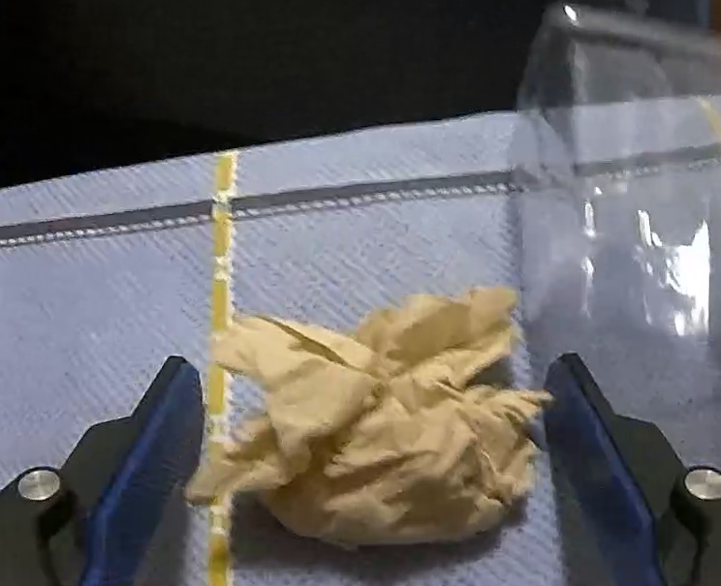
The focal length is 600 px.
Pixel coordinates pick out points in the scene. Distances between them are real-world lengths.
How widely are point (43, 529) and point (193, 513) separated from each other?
5.1cm

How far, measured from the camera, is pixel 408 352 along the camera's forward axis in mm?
116

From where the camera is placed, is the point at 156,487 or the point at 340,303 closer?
the point at 156,487

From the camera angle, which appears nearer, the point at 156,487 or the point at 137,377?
the point at 156,487

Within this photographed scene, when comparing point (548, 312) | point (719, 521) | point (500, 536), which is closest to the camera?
point (719, 521)

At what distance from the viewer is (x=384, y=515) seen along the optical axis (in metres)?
0.09

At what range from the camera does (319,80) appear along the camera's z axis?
0.38 metres

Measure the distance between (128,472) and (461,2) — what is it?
0.29m

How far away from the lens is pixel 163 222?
0.15 meters

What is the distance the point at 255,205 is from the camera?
155mm

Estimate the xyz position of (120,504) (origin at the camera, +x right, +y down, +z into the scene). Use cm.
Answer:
(-3.3, 3.1, 7.6)

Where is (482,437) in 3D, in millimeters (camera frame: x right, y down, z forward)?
(21, 26, 103)

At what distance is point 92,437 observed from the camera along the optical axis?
3.38 inches

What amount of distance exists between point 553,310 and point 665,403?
36mm

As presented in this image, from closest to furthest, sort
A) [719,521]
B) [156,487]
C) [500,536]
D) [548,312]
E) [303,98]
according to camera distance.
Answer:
[719,521] < [156,487] < [500,536] < [548,312] < [303,98]

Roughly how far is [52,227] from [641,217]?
14.9 centimetres

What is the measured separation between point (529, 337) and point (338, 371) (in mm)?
59

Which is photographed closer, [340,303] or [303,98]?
[340,303]

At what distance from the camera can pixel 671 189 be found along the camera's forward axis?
0.09 metres

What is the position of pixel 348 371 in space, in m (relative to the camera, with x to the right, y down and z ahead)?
(-0.002, 0.012, 0.094)

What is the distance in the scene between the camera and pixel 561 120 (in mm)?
99

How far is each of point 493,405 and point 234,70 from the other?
1.187ft

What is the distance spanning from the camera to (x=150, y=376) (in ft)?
0.43
